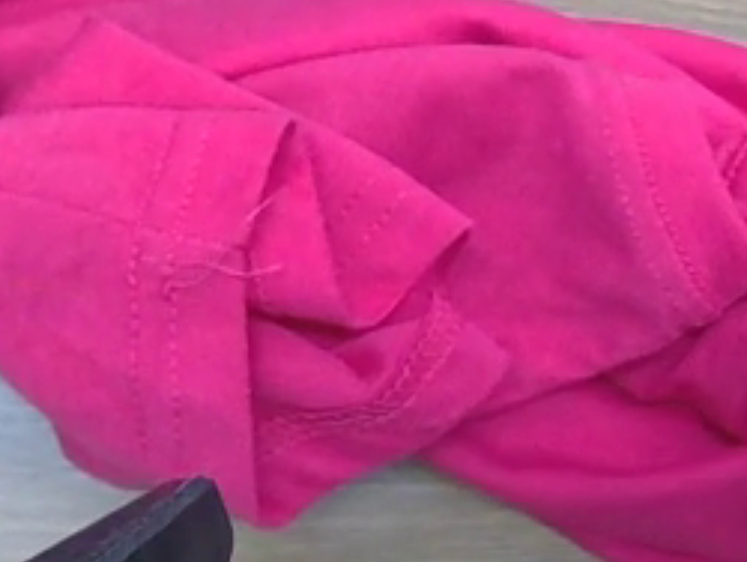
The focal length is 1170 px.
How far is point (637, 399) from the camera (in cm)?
27.9
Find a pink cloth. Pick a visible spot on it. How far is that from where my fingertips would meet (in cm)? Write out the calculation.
Where the fingertips would meet: at (497, 503), depth ≈ 14.9 cm
Pink cloth: at (285, 240), depth ≈ 23.5 cm
Forward = object depth − fingertip depth = 23.5 − 14.9 = 8.6 cm
Right of the fingertips ≈ -4.6 cm
Down from the fingertips ≈ -4.3 cm
Straight-line distance = √(forward² + right² + down²) = √(8.6² + (-4.6)² + (-4.3)²) = 10.7 cm
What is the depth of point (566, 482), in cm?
27.6
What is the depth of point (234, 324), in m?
0.229
